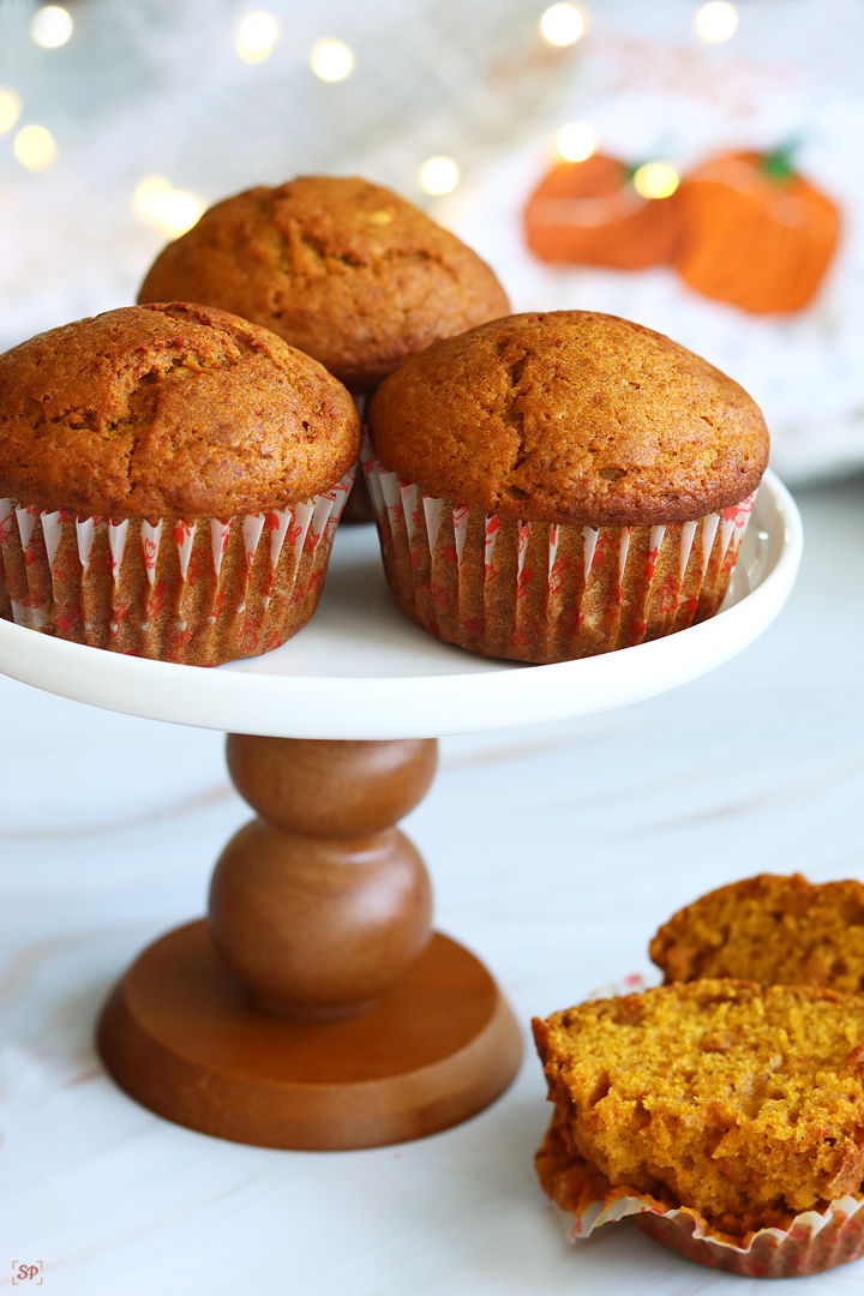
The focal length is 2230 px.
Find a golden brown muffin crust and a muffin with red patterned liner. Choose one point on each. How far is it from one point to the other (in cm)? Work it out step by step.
Golden brown muffin crust: pixel (571, 424), depth ~ 40.2 cm
Muffin with red patterned liner: pixel (561, 486), depth ~ 39.9 cm
Offset across the image ~ 1.2 cm
Depth offset = 40.2 - 39.9 = 0.3 cm
Total distance = sqrt(offset across the image**2 + depth offset**2) = sqrt(1.2**2 + 0.3**2) = 1.2 cm
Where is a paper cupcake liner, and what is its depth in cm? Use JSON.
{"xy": [549, 573], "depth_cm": 41.2}
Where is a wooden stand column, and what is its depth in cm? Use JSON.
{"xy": [316, 971], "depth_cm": 47.2}
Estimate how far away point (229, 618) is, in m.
0.41
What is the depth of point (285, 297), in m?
0.44
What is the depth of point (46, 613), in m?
0.41
